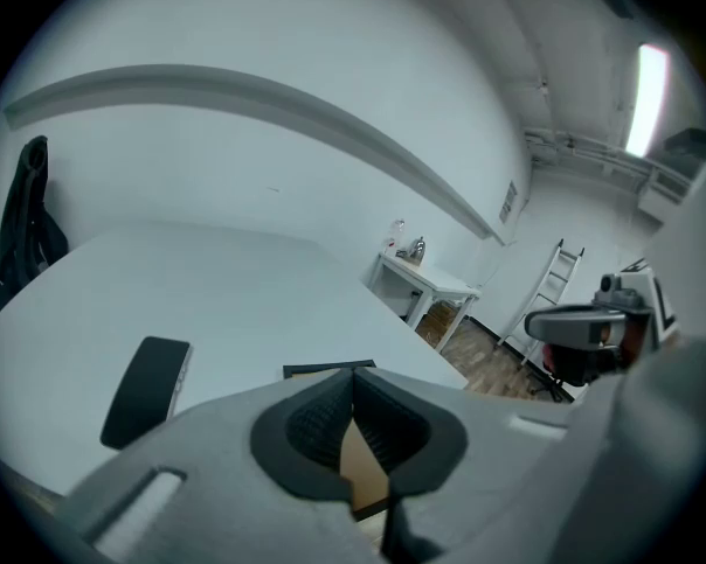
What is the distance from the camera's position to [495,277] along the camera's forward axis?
8.326 feet

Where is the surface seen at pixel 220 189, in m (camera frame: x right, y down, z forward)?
(-0.680, -0.479, 0.721)

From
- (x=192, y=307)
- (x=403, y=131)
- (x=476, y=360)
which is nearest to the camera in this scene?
(x=192, y=307)

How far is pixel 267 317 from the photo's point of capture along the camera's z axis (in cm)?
31.3

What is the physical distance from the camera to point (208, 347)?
202mm

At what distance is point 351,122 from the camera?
78.0cm

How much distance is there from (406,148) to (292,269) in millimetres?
1014

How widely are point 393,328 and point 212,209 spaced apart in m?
1.027

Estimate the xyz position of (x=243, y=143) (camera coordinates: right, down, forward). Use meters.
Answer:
(-0.546, -0.702, 0.665)

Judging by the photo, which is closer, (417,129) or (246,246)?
(246,246)

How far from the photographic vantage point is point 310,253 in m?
0.770

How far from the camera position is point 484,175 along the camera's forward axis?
1352 millimetres

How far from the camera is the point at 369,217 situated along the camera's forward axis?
121.3 centimetres

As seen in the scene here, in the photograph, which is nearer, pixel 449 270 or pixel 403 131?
pixel 403 131

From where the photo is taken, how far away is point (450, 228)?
168.2cm

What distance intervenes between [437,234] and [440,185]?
49.1 cm

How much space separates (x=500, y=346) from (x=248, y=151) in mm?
3759

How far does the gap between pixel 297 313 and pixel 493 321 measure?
3343 mm

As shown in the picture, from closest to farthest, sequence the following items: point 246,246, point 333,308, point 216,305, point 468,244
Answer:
point 216,305 → point 333,308 → point 246,246 → point 468,244

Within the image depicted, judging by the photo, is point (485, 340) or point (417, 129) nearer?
point (417, 129)

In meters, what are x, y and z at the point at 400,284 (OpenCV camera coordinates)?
(0.460, 0.022, 1.676)

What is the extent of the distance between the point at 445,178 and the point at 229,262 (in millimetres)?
1493

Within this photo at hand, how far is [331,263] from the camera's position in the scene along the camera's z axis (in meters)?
0.746
